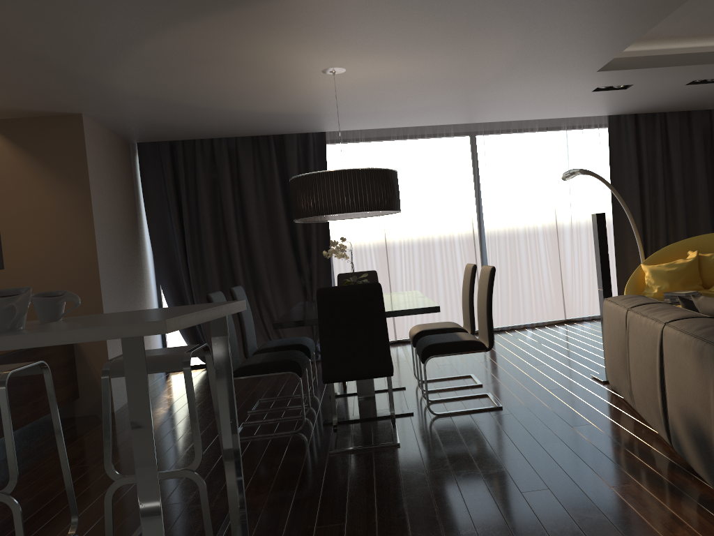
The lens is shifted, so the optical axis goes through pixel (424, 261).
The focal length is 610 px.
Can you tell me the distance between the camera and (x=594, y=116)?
7.87 metres

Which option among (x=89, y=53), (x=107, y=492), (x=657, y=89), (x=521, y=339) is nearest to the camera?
(x=107, y=492)

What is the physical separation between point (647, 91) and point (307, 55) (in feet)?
12.3

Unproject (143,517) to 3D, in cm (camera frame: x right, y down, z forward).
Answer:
(-82, 74, 178)

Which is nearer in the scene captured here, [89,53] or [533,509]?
[533,509]

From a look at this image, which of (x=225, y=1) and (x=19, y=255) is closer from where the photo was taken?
(x=225, y=1)

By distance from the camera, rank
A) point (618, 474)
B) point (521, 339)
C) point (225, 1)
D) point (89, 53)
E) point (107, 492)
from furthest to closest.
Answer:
1. point (521, 339)
2. point (89, 53)
3. point (225, 1)
4. point (618, 474)
5. point (107, 492)

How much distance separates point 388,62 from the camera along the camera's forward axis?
447cm

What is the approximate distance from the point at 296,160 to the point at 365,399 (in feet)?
11.8

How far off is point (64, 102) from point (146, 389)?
387cm

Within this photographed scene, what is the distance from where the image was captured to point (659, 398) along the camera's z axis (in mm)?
3066

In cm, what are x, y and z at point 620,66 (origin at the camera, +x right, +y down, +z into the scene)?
(170, -169, 531)

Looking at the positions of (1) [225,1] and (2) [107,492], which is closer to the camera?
(2) [107,492]

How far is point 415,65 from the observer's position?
460 cm

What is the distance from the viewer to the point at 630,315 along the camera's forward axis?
3.61m

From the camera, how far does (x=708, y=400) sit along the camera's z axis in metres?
2.42

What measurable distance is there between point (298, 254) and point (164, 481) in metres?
4.00

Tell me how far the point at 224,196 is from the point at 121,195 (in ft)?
3.56

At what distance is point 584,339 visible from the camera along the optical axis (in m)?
6.52

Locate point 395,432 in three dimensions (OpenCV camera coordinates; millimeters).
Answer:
(-183, 1054, 3795)

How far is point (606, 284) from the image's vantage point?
4654 millimetres

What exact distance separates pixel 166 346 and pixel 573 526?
18.8ft

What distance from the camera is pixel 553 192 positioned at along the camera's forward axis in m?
7.75
